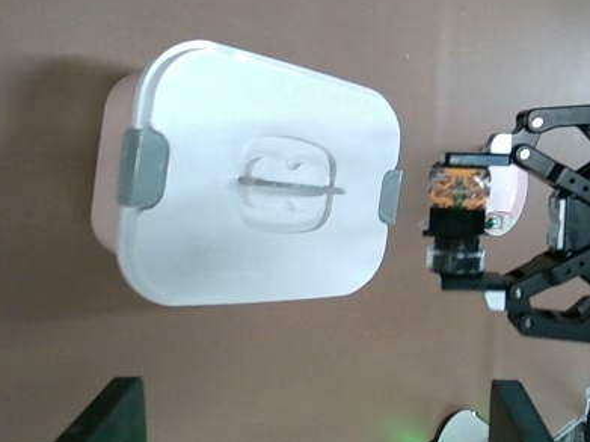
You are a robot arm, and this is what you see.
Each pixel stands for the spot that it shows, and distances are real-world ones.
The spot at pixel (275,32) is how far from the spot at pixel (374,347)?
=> roughly 52.0 centimeters
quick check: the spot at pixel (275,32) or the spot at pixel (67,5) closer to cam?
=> Looks like the spot at pixel (67,5).
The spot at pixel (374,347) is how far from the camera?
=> It's roughly 95.7 centimeters from the lens.
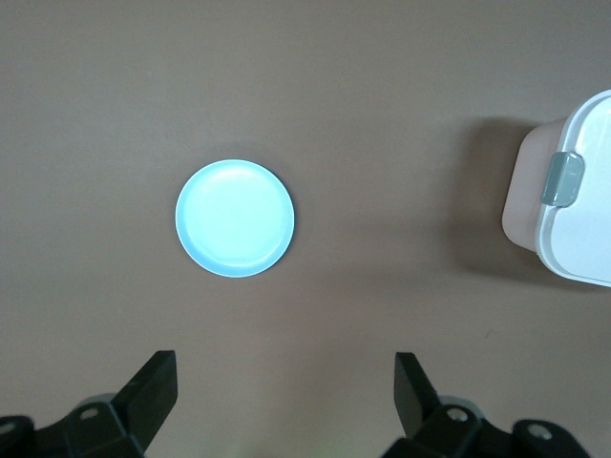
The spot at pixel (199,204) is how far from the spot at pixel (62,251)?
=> roughly 23.7 centimeters
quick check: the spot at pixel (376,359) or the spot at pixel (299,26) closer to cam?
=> Looks like the spot at pixel (299,26).
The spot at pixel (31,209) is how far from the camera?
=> It's roughly 58.4 centimeters from the lens.
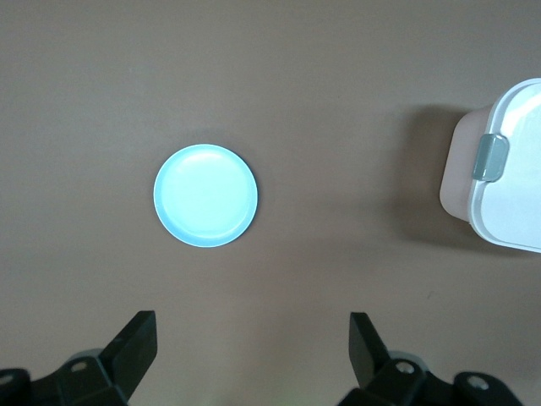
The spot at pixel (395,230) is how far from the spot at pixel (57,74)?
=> roughly 67.1 centimeters
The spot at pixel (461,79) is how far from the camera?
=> It's roughly 58.7 centimeters from the lens.
